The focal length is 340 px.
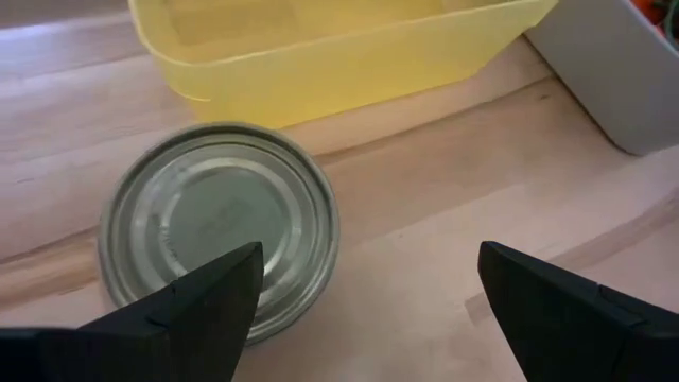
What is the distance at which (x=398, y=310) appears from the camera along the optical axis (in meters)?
0.162

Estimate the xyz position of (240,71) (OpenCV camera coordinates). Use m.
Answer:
(-0.035, -0.042, 0.116)

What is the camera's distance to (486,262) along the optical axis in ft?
0.339

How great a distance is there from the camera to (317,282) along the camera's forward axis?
0.395ft

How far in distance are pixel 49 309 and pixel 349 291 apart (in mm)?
124

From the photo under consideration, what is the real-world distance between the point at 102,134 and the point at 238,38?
0.283 ft

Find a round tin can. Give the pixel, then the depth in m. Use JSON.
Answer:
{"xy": [221, 225], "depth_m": 0.116}

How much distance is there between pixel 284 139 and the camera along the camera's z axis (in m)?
0.130

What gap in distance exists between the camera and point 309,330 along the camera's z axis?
0.499 ft

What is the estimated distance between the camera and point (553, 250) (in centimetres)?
18.6

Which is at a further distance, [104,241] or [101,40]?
[101,40]

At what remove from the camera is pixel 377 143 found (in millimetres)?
187

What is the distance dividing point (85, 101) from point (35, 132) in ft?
0.082

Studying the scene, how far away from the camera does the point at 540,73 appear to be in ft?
0.737

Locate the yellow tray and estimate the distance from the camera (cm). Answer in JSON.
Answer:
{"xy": [317, 48], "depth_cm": 12.0}

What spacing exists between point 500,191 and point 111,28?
0.229 meters

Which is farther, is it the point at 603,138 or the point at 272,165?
the point at 603,138

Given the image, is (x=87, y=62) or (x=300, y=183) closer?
(x=300, y=183)

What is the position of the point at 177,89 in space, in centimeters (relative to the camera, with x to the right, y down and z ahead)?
(-6.0, -3.8, 12.4)
